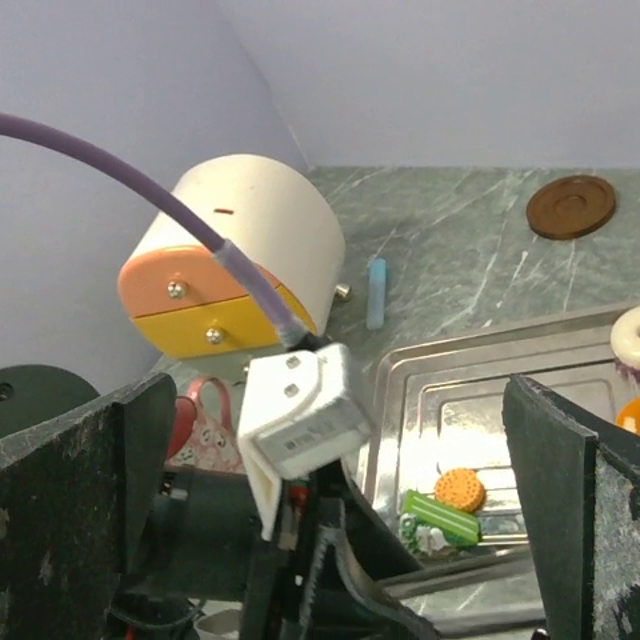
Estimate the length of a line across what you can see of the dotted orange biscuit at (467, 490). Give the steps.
Physical span ≈ 4.6 cm
Edges: (439, 480), (484, 497)
Span in the image = sqrt((484 - 439)^2 + (497 - 480)^2) = 48 px
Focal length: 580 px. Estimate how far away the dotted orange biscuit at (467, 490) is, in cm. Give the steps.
Distance = focal length * physical span / span in the image = 580 * 4.6 / 48 = 55.6 cm
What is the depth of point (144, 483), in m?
0.13
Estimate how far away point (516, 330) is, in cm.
65.6
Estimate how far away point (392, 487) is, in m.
0.60
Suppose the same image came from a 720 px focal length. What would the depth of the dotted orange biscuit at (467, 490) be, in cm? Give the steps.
Distance = focal length * physical span / span in the image = 720 * 4.6 / 48 = 69.0 cm
